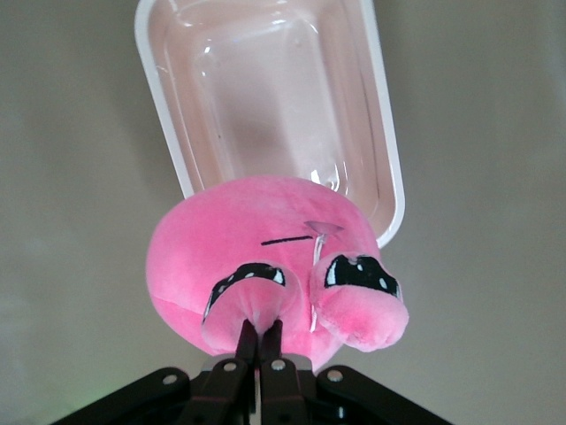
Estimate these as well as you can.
Depth reading at the spot at pixel <552, 242> (cm)? No need to be exact. Reply in plain English.
Answer:
The camera is 57 cm from the spot at pixel <552, 242>.
Q: distance between the spot at pixel <125, 166> and the spot at pixel <496, 321> (cm)? No need to be exact. Reply in plain English.
Answer:
My estimate is 67 cm.
How much more depth does the spot at pixel <29, 362> have than the spot at pixel <356, 75> (cm)? No need to be exact. Reply in plain English.
Answer:
My estimate is 16 cm.
Is the spot at pixel <452, 34> in excess of 80 cm from the lens? Write 1 for yes and 0 for no.
Answer:
0
Is the spot at pixel <496, 321> less than 40 cm from the camera? Write 1 for yes and 0 for no.
Answer:
0
What distance separates the spot at pixel <552, 242> from the spot at pixel <29, 362> (cm)? No need to be exact. Reply in plain English.
Answer:
Roughly 89 cm.
